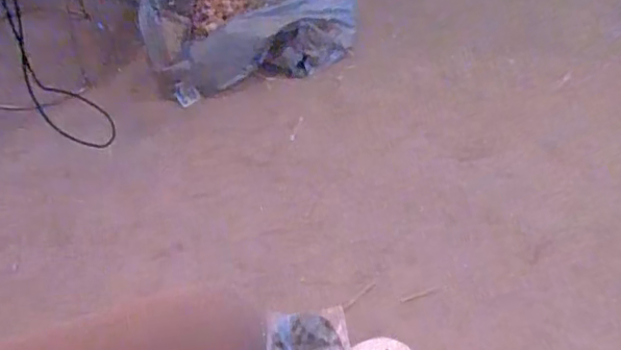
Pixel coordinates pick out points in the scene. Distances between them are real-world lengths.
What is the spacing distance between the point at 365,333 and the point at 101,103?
0.73 meters

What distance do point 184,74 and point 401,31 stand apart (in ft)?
1.80

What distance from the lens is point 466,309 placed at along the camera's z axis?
1.05m

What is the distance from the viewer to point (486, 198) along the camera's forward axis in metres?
1.21

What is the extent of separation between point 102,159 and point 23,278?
27.5 cm

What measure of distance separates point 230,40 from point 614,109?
0.90 metres

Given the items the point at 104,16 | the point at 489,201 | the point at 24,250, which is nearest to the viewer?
the point at 24,250

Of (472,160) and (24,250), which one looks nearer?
(24,250)

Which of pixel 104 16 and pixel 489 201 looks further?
pixel 104 16

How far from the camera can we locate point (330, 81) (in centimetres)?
134.8

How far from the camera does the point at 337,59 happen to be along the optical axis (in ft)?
4.47

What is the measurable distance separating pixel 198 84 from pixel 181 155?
18.2 centimetres

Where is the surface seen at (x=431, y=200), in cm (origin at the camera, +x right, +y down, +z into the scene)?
(24.1, 5.0, 120.0)

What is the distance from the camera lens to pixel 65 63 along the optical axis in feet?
4.29

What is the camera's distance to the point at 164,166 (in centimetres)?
116.2

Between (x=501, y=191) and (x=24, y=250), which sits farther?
(x=501, y=191)

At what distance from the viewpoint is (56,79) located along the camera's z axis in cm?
129.3

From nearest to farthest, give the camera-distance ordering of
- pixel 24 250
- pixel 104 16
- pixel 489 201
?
1. pixel 24 250
2. pixel 489 201
3. pixel 104 16

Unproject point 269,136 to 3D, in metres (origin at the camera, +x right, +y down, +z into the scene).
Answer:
(-0.089, -0.082, 1.241)

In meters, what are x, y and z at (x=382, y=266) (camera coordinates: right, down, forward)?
(0.129, 0.163, 1.079)

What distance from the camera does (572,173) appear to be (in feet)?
4.26

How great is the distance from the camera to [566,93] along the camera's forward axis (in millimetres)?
1465

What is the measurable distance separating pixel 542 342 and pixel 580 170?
1.459 feet
